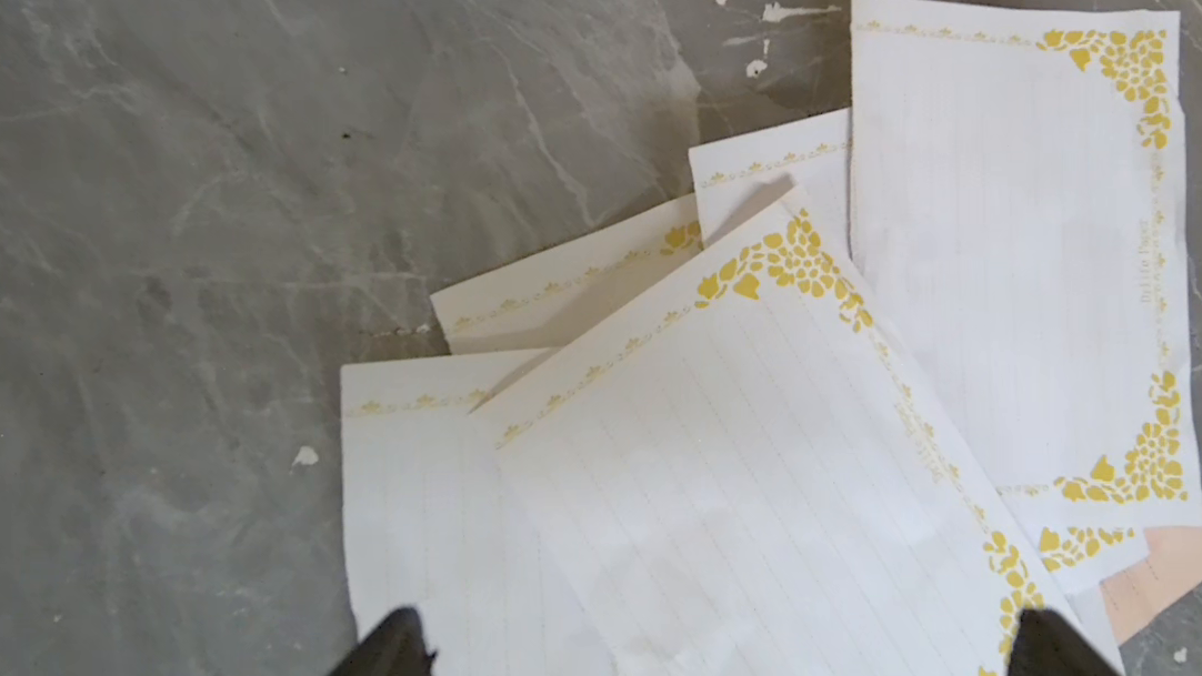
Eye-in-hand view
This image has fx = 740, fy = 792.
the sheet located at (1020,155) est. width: 10 centimeters
